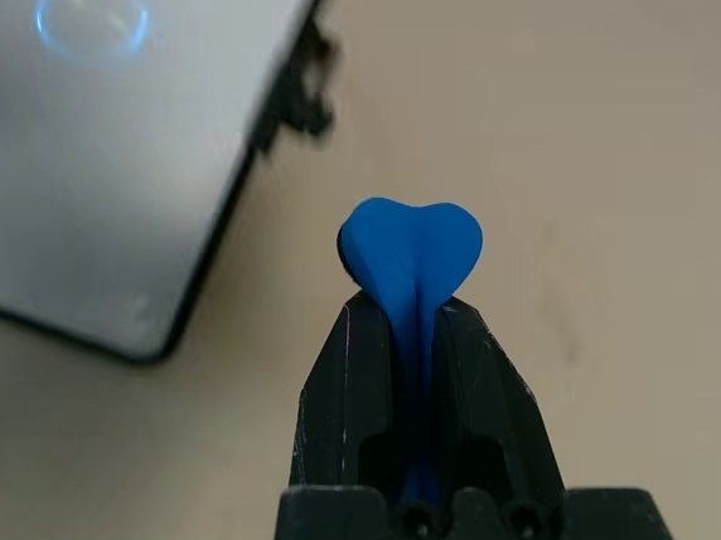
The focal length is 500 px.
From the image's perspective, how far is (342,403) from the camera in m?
0.083

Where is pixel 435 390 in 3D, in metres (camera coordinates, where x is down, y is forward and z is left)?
(0.025, 0.100, -0.015)

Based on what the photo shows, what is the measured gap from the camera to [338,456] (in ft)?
0.244

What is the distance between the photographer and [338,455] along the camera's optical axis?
7.5cm

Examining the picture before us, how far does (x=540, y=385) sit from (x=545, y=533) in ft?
0.534

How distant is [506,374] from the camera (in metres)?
0.092

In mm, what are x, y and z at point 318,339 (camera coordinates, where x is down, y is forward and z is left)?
(26, 188, 16)

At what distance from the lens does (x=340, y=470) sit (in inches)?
2.86

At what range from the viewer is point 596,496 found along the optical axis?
6.5 centimetres

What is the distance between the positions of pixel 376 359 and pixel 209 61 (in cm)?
10.3

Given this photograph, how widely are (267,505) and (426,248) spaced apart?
4.29 inches

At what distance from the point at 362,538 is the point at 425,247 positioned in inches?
2.70

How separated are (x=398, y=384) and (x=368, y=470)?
2.9cm

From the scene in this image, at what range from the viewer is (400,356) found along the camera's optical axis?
0.105m

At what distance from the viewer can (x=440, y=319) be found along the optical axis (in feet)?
0.346

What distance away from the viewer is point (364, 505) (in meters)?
0.061

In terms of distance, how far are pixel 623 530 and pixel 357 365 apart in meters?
0.048

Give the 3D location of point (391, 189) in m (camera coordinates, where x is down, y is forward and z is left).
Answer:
(-0.035, 0.217, -0.013)
